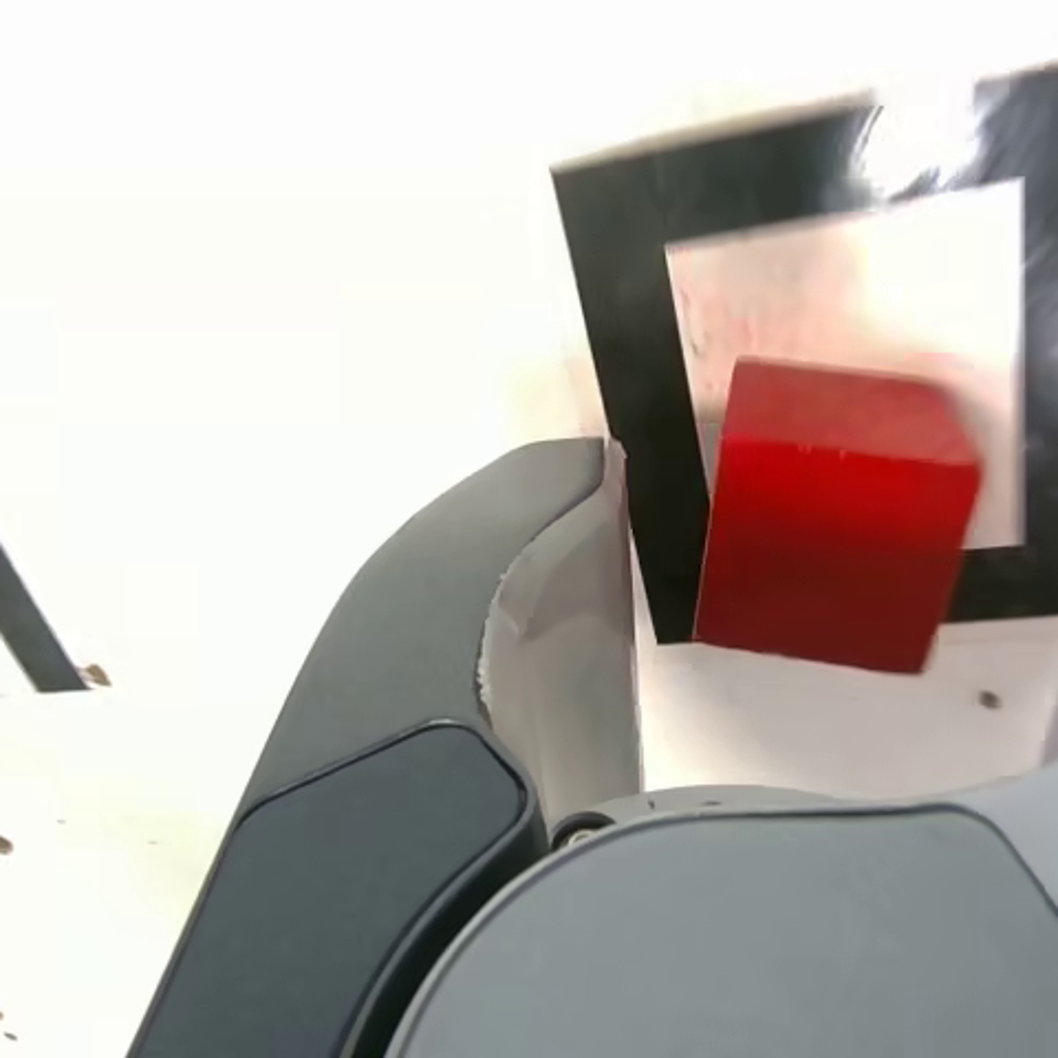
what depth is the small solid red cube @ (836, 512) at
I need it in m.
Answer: 0.137
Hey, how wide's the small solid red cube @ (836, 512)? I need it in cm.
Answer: 4.0
